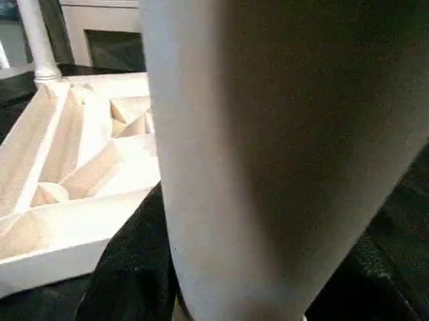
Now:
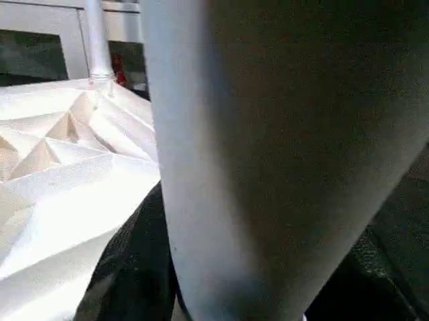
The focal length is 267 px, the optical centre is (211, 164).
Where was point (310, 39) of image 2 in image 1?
on the gripper
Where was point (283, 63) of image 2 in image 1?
on the gripper
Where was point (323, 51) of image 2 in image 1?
on the gripper
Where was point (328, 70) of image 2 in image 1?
on the gripper
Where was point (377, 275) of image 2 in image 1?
on the gripper
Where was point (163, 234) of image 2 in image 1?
on the gripper
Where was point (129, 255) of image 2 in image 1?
on the gripper
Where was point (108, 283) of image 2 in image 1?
on the gripper
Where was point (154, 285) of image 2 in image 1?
on the gripper
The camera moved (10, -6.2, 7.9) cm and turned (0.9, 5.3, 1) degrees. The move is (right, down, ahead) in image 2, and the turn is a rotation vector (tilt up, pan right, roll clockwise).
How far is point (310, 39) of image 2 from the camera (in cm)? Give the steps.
Same point in image 1: it moves with the camera, so can't triangulate
Estimated depth: about 3.4 cm
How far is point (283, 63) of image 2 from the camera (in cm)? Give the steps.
Same point in image 1: it moves with the camera, so can't triangulate
Estimated depth: about 3.6 cm
